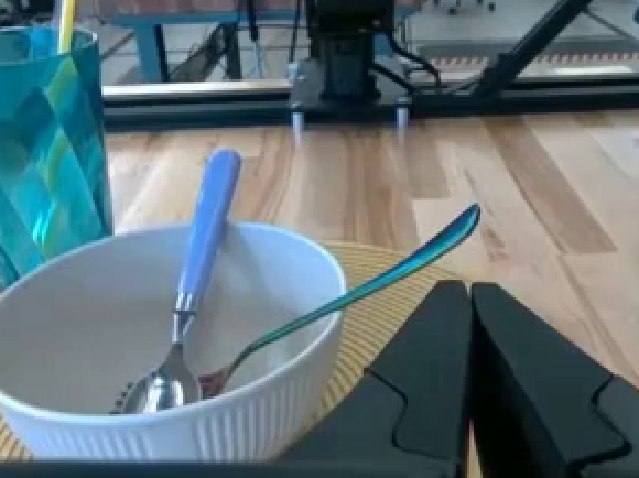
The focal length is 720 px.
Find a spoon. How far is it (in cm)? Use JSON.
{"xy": [170, 388], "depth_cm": 32.7}
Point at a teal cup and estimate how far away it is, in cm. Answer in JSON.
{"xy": [7, 93], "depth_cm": 34.8}
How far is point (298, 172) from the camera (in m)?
0.631
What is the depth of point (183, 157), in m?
0.674
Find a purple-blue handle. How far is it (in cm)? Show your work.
Location: (223, 166)
Edge pixels: (189, 300), (227, 150)
Apparent size = sqrt((227 - 189)^2 + (300 - 150)^2) = 155 px
Real size: about 8.1 cm
Depth = focal length * real size / apparent size = 720 * 8.1 / 155 = 37.6 cm
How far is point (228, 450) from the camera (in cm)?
25.5
